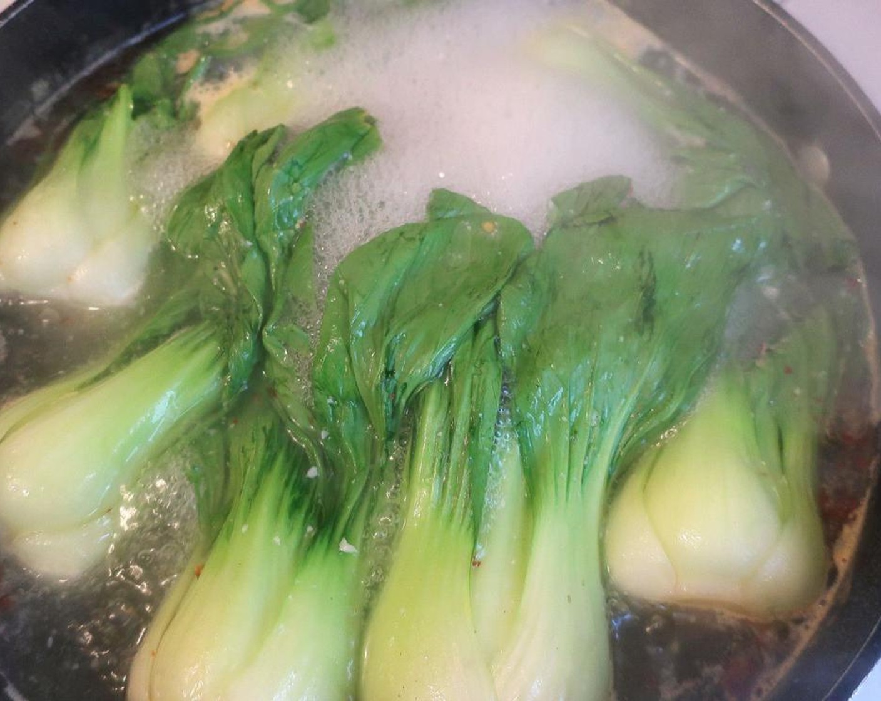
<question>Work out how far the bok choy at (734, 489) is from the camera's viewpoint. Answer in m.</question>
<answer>The camera is 0.259 m from the bok choy at (734, 489).</answer>
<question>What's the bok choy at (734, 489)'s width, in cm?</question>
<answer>It's about 5.3 cm across.</answer>
